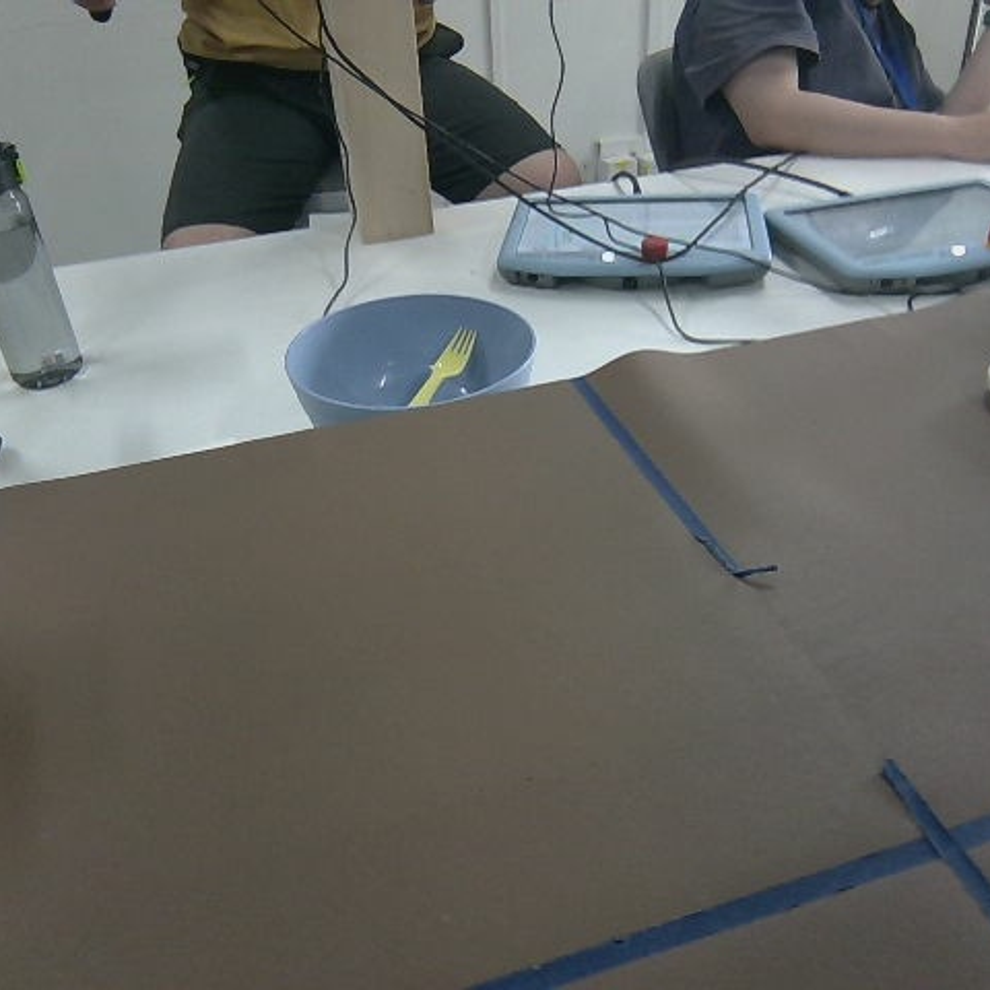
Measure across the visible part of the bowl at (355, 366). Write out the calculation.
Physical size ≈ 19.4 cm
Edges: (286, 375), (530, 329)
Size in pixels = √((530 - 286)² + (375 - 329)²) = 248 px
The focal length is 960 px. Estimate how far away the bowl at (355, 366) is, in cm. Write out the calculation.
Depth = focal length × physical size / size in pixels = 960 × 19.4 / 248 = 75.1 cm
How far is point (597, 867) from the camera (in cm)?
37.1
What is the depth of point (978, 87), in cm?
137.1
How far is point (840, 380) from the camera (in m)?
0.654
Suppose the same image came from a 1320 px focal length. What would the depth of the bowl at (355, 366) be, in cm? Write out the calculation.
Depth = focal length × physical size / size in pixels = 1320 × 19.4 / 248 = 103.3 cm
